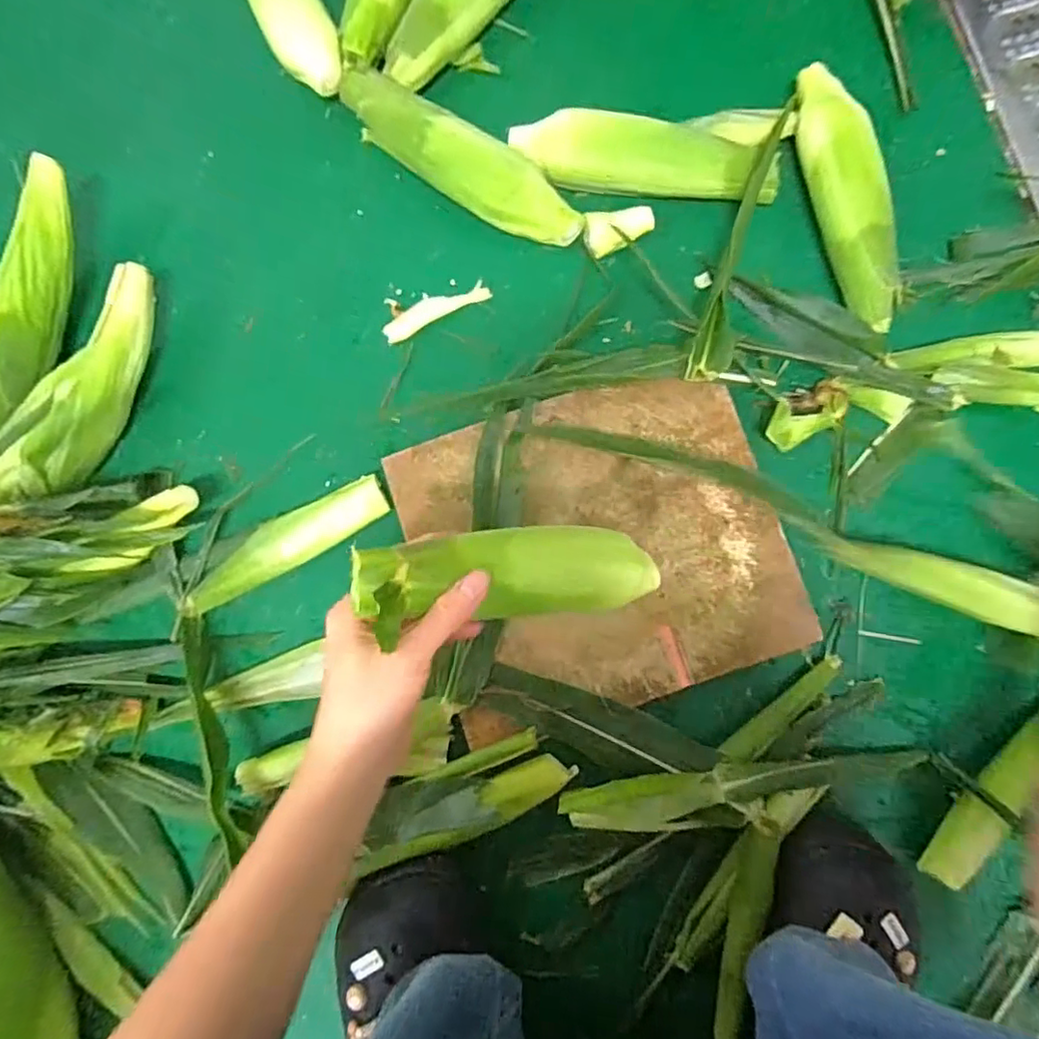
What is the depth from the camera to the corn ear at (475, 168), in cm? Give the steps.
Edge pixels: (342, 79), (578, 237)
True size parallel to the image plane ~ 24.4 cm
Size in the image = sqrt((578 - 342)**2 + (237 - 79)**2) = 284 px
Focal length ~ 600 px
Depth = focal length * true size / size in the image = 600 * 24.4 / 284 = 51.5 cm
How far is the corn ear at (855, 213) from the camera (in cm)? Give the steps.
Edge pixels: (812, 62), (889, 329)
True size parallel to the image plane ~ 23.6 cm
Size in the image = sqrt((889 - 812)**2 + (329 - 62)**2) = 278 px
Depth = focal length * true size / size in the image = 600 * 23.6 / 278 = 50.9 cm
